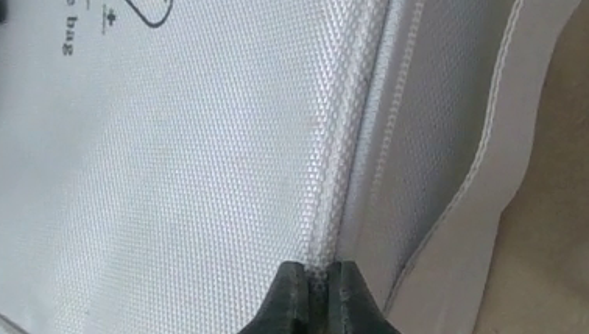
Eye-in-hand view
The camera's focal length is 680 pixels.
Could you estimate how far the point at x=510, y=150 is from the camera? No need to be exact.
approx. 166 millimeters
Could you estimate how far the point at x=555, y=183 is from the camera? No need to be exact.
approx. 205 millimeters
Could you estimate how far the point at x=360, y=273 is from the camera? No need to be exact.
approx. 133 millimeters
